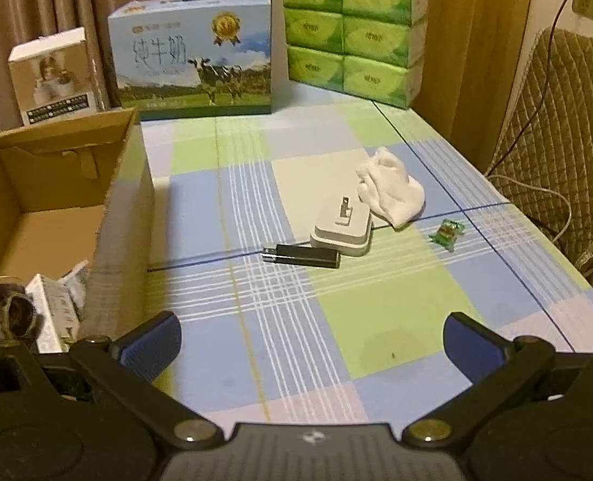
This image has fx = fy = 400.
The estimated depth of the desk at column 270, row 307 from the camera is thirty-eight centimetres.
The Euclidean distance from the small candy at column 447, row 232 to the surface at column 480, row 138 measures seventy-seven centimetres.
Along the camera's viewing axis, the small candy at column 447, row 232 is forty-five centimetres out.
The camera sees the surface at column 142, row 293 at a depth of thirty-seven centimetres.
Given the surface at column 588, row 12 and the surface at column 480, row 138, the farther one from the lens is the surface at column 480, row 138.
